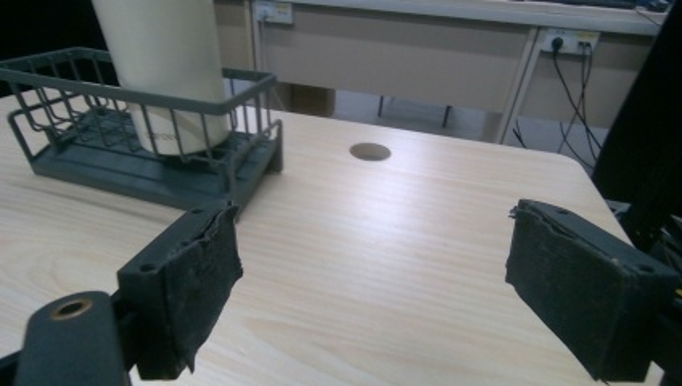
The extra depth of point (454,301) over point (225,209) is 15.0 centimeters.
Ranking point (529,37) and point (259,16) by depth, the farther comes out as point (259,16).
In camera coordinates, point (394,185) has a depth of 36.4 centimeters.
